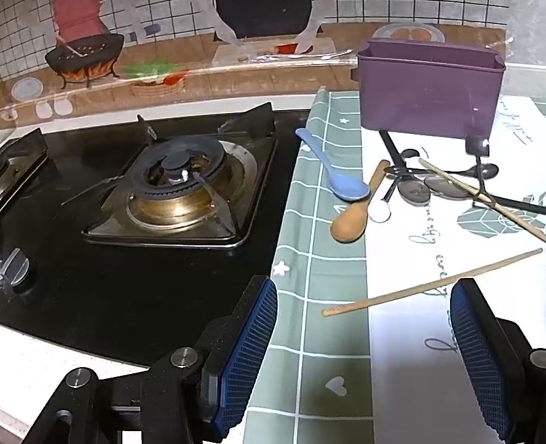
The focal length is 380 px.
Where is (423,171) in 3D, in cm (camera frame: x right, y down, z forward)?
(16.4, -5.4, 38.7)

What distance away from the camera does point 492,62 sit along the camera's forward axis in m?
0.41

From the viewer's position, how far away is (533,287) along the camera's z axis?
0.26 m

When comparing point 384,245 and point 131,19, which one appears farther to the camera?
point 131,19

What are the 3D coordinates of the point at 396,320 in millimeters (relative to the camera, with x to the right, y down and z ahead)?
(90, 76, 268)

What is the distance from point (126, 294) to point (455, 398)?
27.9 cm

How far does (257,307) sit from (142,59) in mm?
656

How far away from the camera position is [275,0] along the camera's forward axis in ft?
1.71

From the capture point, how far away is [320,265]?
31.8 cm

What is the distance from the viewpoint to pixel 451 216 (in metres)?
0.34

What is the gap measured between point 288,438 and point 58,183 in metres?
0.48

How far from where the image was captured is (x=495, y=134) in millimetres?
439

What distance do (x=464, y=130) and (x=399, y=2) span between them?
9.16 inches

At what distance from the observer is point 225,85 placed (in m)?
0.62

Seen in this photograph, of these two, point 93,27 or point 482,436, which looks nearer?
point 482,436

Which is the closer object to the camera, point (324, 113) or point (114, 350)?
point (114, 350)

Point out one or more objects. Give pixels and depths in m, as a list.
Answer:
- wooden spoon (361, 212): 0.355 m
- purple utensil holder (431, 92): 0.414 m
- gas stove (115, 200): 0.432 m
- fork (441, 181): 0.377 m

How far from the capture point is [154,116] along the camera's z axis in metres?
0.62
